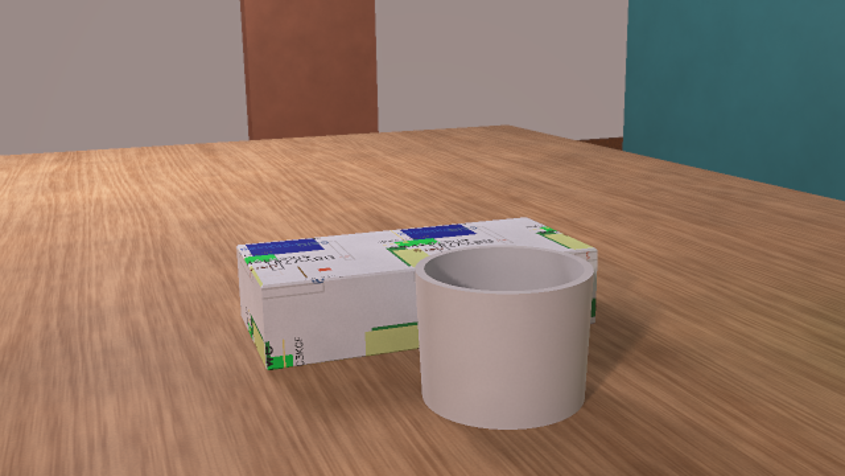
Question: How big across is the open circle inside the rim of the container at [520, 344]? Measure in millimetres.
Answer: 51

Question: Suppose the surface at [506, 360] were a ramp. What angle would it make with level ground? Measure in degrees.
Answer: 88

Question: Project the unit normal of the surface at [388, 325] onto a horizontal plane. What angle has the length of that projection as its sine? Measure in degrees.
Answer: 90

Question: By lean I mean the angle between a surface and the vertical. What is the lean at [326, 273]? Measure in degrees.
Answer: 88

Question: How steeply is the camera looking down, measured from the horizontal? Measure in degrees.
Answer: 14

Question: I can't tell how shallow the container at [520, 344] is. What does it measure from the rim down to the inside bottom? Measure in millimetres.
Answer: 40

